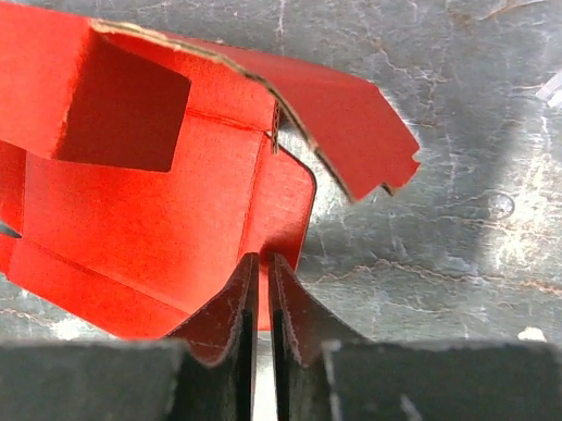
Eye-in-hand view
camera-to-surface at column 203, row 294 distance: 16.6 cm
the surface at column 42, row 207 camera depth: 19.3 cm
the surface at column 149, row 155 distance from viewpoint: 8.9 cm
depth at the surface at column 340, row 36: 12.9 cm
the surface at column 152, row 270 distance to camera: 17.4 cm
